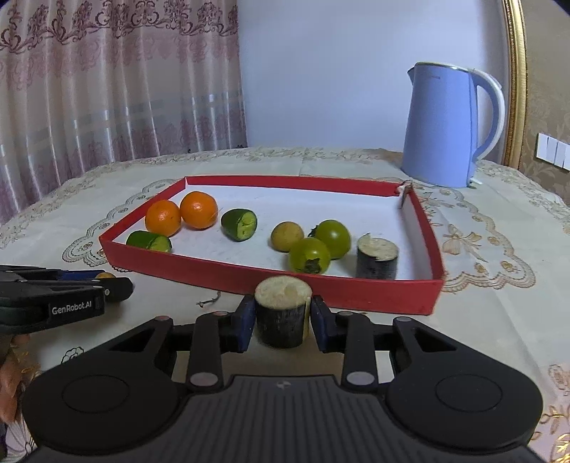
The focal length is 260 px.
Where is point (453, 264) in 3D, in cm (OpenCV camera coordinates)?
(17.2, 2.8, 22.7)

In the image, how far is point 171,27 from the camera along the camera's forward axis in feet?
2.61

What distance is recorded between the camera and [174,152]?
3.409 ft

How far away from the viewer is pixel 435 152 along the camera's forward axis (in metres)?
0.41

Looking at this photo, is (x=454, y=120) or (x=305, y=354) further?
(x=454, y=120)

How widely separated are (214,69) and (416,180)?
114.8 centimetres

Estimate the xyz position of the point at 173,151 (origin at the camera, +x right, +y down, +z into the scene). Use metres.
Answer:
(-0.468, -0.369, 1.040)

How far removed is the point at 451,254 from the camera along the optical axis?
0.793ft

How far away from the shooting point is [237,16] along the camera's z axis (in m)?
1.02

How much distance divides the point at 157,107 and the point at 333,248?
40.79 inches

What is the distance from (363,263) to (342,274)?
0.101 ft

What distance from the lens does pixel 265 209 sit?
0.33 metres

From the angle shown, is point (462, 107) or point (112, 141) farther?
point (112, 141)

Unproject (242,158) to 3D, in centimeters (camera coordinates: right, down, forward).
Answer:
(-9.0, -17.5, 57.3)

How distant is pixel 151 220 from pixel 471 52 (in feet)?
3.71

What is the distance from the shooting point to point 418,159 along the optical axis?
1.429 feet

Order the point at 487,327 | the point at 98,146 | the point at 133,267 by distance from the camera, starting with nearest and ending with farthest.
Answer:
the point at 487,327 < the point at 133,267 < the point at 98,146

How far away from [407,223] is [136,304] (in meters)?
0.29

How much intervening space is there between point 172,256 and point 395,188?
273 millimetres

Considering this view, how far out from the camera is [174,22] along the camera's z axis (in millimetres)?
800

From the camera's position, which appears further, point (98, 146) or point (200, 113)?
point (200, 113)

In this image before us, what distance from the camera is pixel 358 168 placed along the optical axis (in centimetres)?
49.1

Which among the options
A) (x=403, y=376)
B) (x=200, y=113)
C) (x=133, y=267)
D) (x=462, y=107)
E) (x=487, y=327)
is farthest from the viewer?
(x=200, y=113)
